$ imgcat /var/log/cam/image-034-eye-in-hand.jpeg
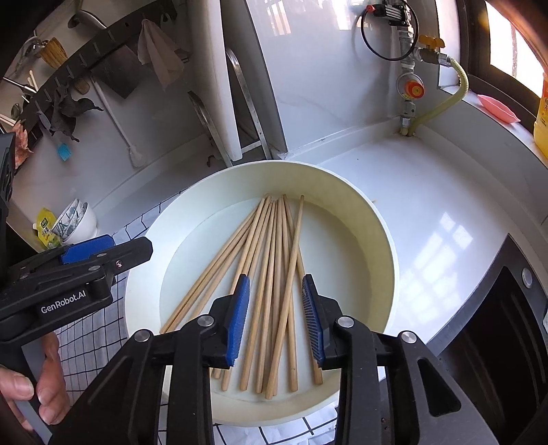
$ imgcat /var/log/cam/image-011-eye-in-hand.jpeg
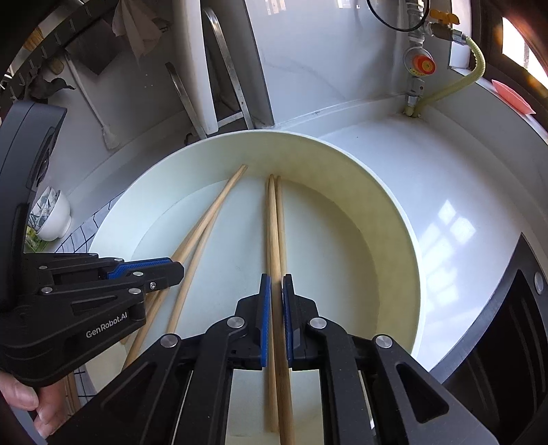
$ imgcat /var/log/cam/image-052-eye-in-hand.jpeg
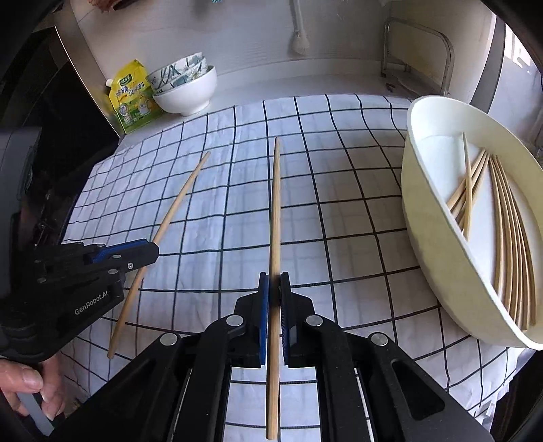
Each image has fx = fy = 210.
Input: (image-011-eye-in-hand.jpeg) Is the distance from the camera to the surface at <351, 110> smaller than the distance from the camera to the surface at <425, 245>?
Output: Nope.
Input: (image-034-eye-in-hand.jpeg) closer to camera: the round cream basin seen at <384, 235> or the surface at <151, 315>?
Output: It's the round cream basin seen at <384, 235>.
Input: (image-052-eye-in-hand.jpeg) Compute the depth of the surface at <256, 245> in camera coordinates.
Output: The depth is 18.8 centimetres.
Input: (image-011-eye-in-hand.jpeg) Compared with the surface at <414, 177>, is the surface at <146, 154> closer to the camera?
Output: Nope.
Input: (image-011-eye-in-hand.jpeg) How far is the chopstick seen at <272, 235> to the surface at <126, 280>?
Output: I get 12.0 centimetres.
